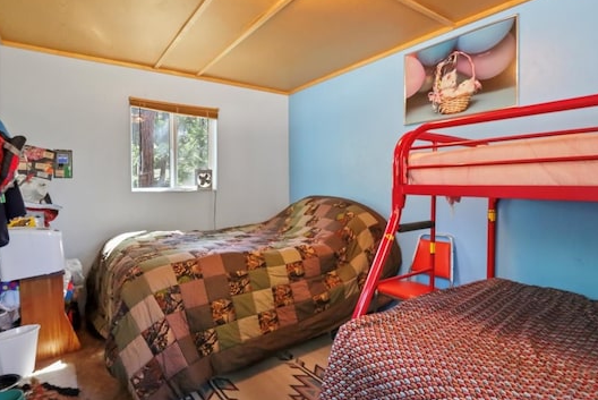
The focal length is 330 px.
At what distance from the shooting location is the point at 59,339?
2.31 meters

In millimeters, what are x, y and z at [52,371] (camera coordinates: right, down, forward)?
(-1498, 1041, 2107)

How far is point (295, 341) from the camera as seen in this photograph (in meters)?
2.10

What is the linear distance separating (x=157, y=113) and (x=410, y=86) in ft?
7.63

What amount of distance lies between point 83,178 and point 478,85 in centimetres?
310

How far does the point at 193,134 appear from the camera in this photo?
340cm

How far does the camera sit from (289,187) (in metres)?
3.92

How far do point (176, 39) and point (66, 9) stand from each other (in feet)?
2.13

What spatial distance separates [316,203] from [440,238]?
3.85 feet

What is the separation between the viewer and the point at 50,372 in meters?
2.09

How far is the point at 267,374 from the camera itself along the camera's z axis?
6.60 ft

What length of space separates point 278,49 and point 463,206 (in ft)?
6.04

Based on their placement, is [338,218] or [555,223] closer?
[555,223]

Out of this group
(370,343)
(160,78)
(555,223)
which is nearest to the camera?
(370,343)

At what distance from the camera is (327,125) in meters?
3.29

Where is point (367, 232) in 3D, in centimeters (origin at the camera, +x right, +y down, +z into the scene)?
(54, 25, 255)

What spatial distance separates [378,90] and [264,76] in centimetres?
121

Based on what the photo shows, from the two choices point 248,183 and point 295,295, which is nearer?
point 295,295

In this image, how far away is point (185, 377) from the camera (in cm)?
169

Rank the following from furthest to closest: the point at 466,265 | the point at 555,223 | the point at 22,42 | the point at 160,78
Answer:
the point at 160,78, the point at 22,42, the point at 466,265, the point at 555,223

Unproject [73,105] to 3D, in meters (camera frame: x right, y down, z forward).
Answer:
(-1.86, -0.78, 2.78)

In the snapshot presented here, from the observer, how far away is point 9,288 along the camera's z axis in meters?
2.17
